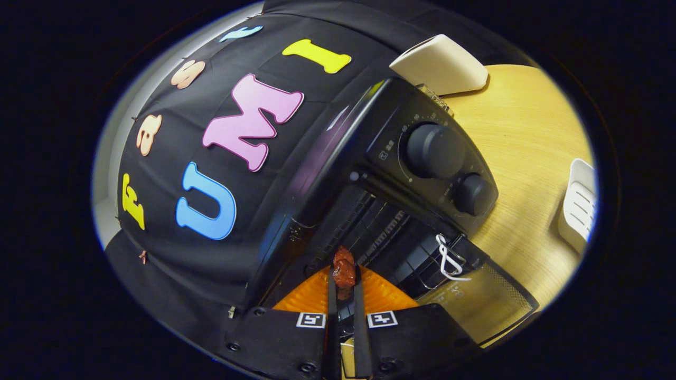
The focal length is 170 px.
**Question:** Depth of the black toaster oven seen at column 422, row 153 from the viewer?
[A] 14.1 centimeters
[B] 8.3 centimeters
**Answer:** B

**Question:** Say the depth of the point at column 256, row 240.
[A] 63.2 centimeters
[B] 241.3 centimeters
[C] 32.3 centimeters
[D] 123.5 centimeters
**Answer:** A

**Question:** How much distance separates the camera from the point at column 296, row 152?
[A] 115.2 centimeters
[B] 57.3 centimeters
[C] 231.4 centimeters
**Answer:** B

